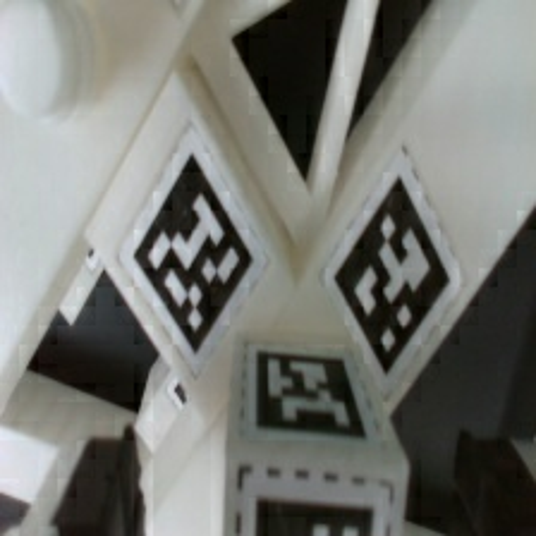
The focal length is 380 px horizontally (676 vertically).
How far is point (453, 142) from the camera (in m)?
0.085
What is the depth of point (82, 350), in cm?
18.4
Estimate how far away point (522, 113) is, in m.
0.084
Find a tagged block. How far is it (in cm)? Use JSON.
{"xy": [312, 451], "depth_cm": 6.4}
